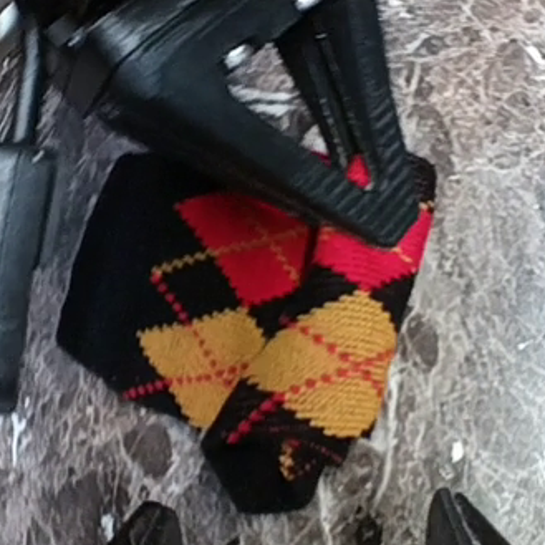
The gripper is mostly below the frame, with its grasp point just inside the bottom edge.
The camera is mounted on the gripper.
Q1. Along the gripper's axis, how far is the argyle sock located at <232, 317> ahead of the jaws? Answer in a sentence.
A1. Along where the gripper points, the separation between its tips and the argyle sock located at <232, 317> is 7.6 centimeters.

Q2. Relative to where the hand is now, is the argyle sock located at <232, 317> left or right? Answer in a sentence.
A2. To line up with the argyle sock located at <232, 317>, the gripper must shift left.

